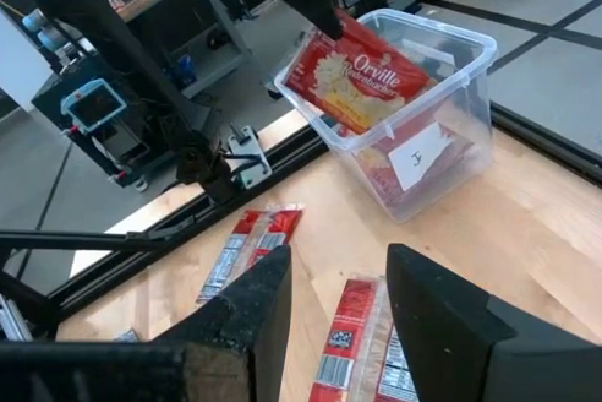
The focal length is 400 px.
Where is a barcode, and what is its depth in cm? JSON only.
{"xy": [334, 374], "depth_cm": 36.6}
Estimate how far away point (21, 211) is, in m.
3.54
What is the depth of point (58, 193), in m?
3.42
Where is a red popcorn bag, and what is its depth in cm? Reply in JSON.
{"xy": [353, 75], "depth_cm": 43.3}
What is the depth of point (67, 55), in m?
2.31
